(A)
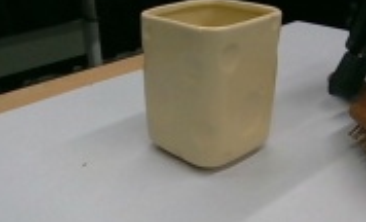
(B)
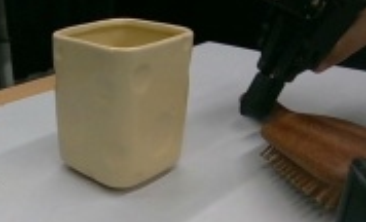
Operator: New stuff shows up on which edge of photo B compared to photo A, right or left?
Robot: right
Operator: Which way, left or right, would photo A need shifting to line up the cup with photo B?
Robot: left
